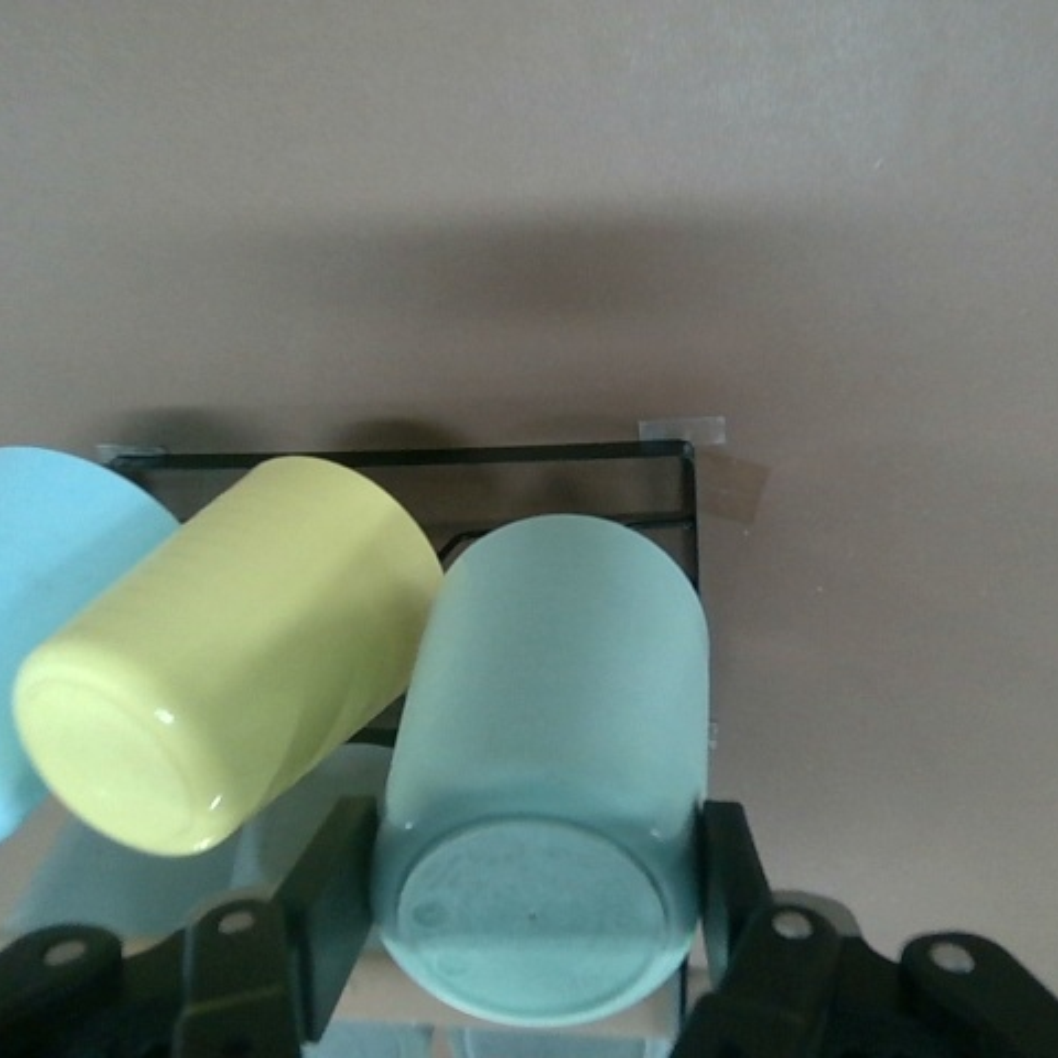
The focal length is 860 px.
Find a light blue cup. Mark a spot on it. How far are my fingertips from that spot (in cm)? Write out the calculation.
Where the fingertips would meet: pixel (544, 843), depth ≈ 16.4 cm
Light blue cup: pixel (547, 776), depth ≈ 13.3 cm
Forward = object depth - fingertip depth = 13.3 - 16.4 = -3.1 cm
Right of the fingertips ≈ 0.3 cm
Down from the fingertips ≈ -2.1 cm
Straight-line distance = √(forward² + right² + down²) = √((-3.1)² + 0.3² + (-2.1)²) = 3.8 cm
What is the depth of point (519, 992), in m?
0.144
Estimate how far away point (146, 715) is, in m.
0.163
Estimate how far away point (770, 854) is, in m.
0.380
